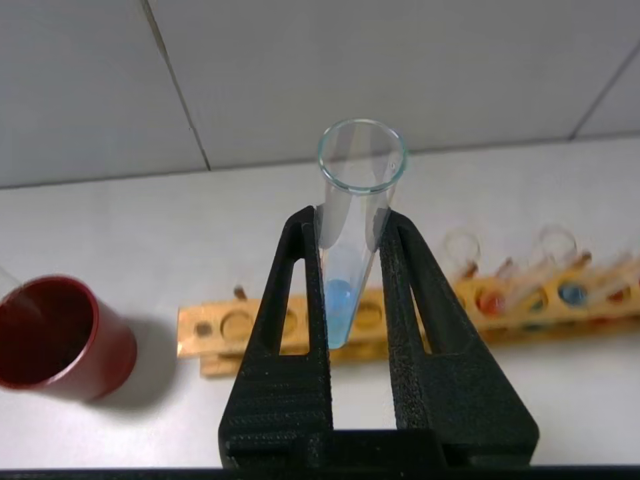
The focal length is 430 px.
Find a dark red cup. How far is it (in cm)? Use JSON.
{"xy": [55, 344], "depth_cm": 36.0}
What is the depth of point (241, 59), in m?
0.353
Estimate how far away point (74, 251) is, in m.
0.432
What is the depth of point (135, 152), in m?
0.442
